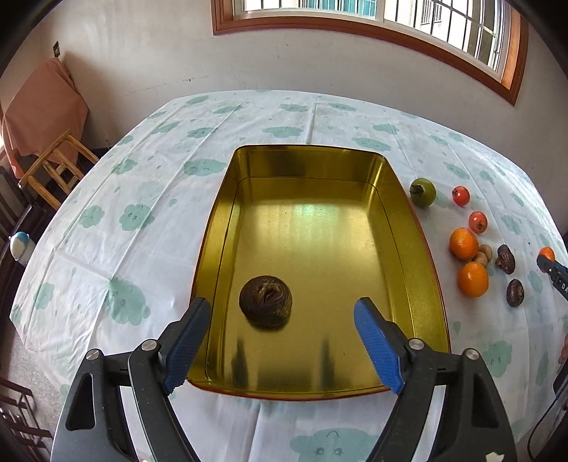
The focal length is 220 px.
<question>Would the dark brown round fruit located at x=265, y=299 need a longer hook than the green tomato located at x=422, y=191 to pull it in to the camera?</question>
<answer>No</answer>
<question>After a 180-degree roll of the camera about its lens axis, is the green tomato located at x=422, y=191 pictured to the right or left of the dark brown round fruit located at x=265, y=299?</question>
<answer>Left</answer>
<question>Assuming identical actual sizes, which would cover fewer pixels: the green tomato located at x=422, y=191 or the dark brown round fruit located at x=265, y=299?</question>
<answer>The green tomato</answer>
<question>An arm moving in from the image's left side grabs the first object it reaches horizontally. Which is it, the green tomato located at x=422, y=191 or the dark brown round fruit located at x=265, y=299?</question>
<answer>The dark brown round fruit</answer>
